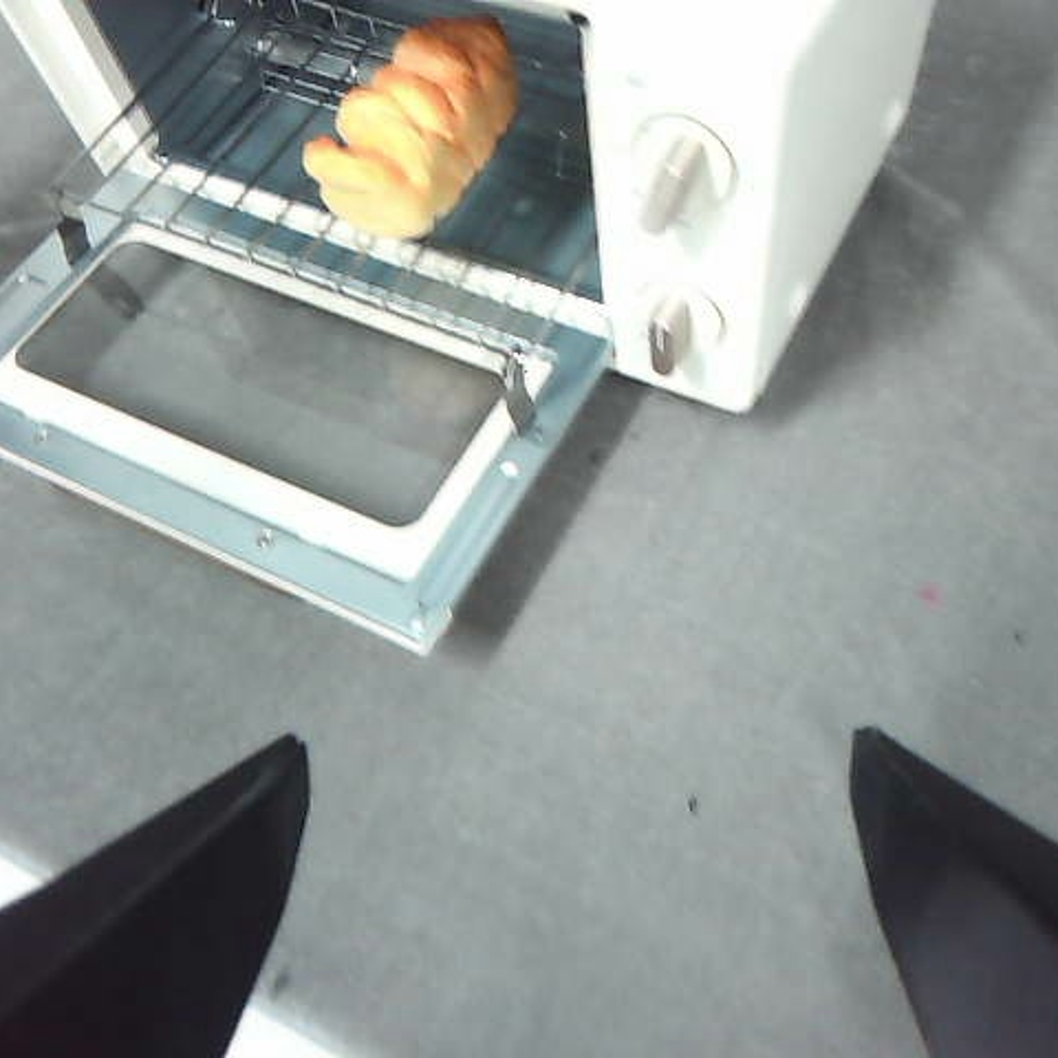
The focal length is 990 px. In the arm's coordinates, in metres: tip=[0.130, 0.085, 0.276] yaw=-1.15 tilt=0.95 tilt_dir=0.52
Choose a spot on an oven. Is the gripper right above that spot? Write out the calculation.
Oven: pixel (779, 133)
Spot straight below the gripper: (677, 1022)
Error right in the image ≈ 0.049 m
Error up in the image ≈ 0.225 m
Image right, in the arm's axes = (cos(yaw), sin(yaw)) = (cos(-1.15), sin(-1.15)) = (0.408, -0.913)
Image up, in the arm's axes = (-sin(yaw), cos(yaw)) = (0.913, 0.408)
Move = error right · image right + error up · image up = 0.049 · (0.408, -0.913) + 0.225 · (0.913, 0.408) = (0.225, 0.047) m
Goal = tip + move = (0.130, 0.085) + (0.225, 0.047) = (0.355, 0.132) m
Distance to move = √(0.225² + 0.047²) = 0.230 m
Lined up (within 0.02 m)? 0.230 ≥ 0.02, so no
